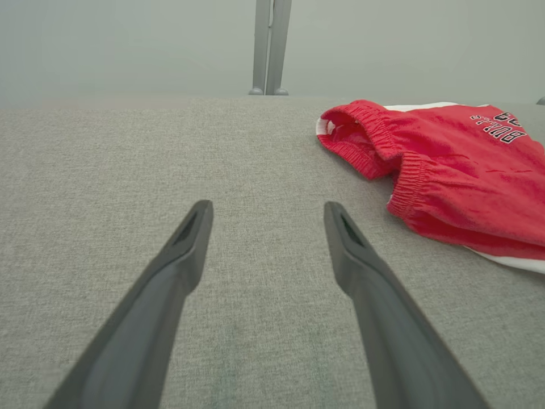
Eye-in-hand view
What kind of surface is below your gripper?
A flat, grey, fabric-like surface.

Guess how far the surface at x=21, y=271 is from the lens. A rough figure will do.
18 centimetres

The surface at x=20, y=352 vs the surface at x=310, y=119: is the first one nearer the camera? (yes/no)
Yes

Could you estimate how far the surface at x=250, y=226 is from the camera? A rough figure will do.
22 centimetres

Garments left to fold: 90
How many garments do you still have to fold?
I have 90 garments left to fold.

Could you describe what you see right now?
A red garment with white edging and dark lettering lies at the right, partly out of view. My two dark gripper fingers reach in from the bottom, and grey metal bars stand against a pale background at the top.

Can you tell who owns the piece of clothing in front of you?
No, I can't tell from the photo.

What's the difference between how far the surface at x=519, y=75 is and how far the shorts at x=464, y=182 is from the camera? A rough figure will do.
63 centimetres

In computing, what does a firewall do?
It filters network traffic.

